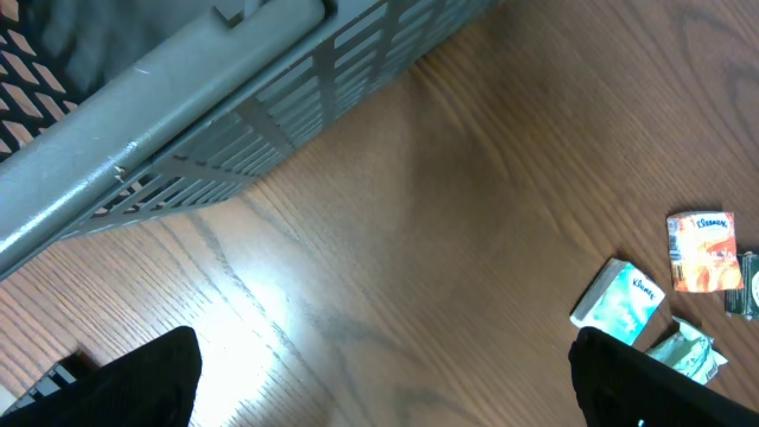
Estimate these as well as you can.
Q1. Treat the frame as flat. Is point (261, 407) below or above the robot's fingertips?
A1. Point (261, 407) appears below the robot's fingertips in the frame.

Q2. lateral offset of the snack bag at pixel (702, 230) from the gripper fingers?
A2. The left/right gap between the gripper fingers and the snack bag at pixel (702, 230) measures 29.8 centimeters right.

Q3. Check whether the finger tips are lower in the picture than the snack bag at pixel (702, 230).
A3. Yes.

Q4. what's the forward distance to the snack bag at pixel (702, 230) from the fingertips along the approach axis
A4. The fingertips would draw even with the snack bag at pixel (702, 230) after a forward move of 24.2 centimeters.

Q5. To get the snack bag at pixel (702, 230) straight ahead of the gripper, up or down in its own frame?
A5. For pointing at the snack bag at pixel (702, 230), the required vertical shift in the tool frame is down.

